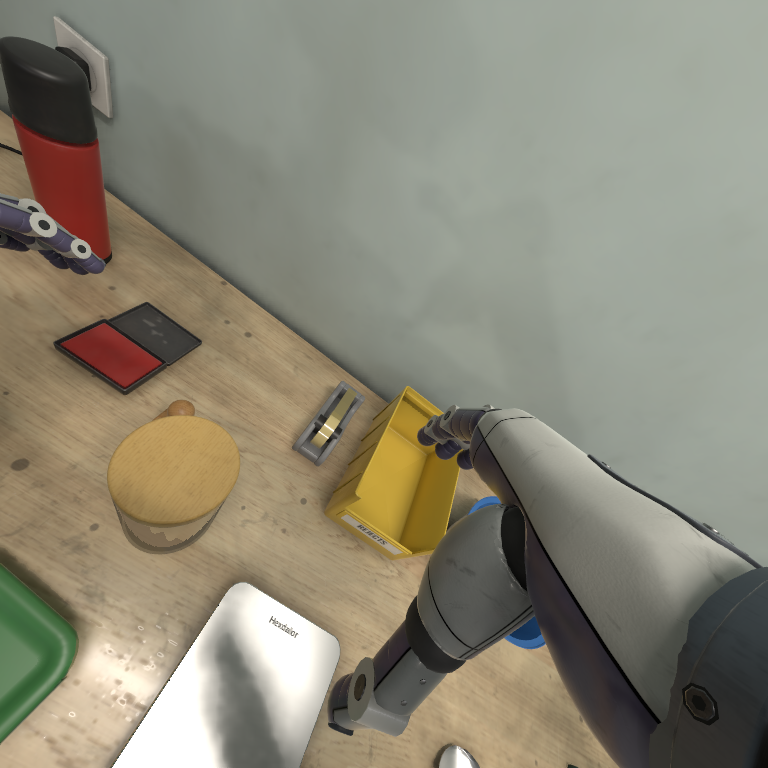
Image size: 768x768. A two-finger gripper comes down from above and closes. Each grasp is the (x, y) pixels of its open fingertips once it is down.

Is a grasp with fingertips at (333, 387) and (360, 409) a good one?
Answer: No

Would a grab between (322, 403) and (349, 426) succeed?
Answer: Yes

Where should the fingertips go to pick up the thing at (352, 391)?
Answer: [[314, 410], [345, 434]]

